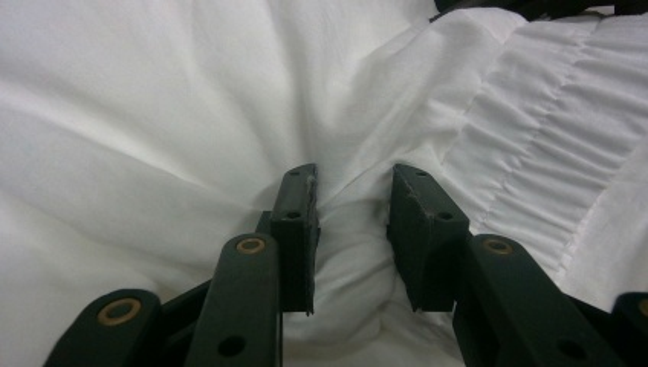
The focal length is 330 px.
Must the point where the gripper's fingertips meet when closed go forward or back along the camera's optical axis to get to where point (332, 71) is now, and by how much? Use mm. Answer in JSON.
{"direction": "forward", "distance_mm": 27}

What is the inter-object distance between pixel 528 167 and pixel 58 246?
0.502ft

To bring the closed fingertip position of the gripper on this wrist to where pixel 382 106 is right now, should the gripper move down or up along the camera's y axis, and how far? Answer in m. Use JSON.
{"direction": "up", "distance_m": 0.037}

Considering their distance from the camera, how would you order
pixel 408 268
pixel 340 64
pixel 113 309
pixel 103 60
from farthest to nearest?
pixel 340 64 → pixel 103 60 → pixel 408 268 → pixel 113 309

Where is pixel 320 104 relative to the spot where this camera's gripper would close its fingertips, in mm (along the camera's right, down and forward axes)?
(-11, -38, 15)

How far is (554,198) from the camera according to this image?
117mm

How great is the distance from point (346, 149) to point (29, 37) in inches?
4.30

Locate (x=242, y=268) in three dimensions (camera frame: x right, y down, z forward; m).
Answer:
(-0.016, 0.017, 0.065)

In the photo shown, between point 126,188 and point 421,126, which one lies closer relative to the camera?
point 126,188

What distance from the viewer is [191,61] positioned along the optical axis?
123 mm

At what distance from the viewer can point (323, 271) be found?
4.22 inches

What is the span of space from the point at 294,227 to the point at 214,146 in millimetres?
51

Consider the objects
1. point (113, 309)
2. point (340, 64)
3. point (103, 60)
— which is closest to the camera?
point (113, 309)

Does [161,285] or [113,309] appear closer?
[113,309]

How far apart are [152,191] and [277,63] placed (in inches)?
2.76

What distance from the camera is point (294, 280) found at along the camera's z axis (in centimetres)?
8.1

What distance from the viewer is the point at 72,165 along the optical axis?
0.095 metres

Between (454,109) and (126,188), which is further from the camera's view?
(454,109)

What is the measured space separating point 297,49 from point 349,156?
0.176 ft

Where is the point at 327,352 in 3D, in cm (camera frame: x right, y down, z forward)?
(0.1, 5.1, 10.1)

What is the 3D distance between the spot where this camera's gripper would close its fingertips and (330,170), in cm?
1.6

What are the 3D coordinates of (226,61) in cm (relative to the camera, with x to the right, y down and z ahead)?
(-3.7, -4.7, 12.7)

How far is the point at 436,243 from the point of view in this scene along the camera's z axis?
0.075 metres

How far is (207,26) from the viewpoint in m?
0.131

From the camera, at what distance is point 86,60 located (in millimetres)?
108

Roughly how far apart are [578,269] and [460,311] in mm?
75

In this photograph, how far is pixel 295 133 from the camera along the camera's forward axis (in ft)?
0.411
